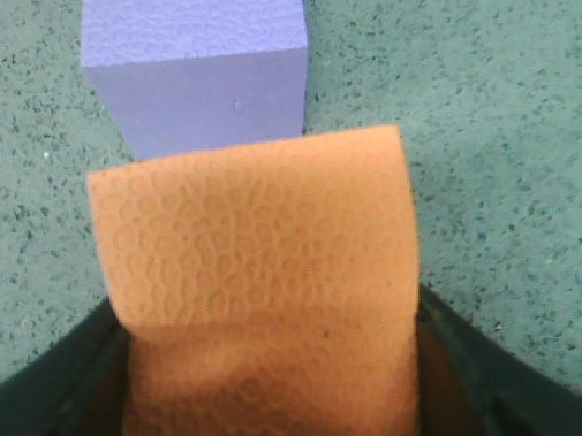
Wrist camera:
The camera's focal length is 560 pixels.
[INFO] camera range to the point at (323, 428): 10 centimetres
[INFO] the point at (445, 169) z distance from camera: 20 centimetres
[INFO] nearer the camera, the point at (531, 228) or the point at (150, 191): the point at (150, 191)
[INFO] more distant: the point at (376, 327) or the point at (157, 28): the point at (157, 28)
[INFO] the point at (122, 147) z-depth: 20 centimetres
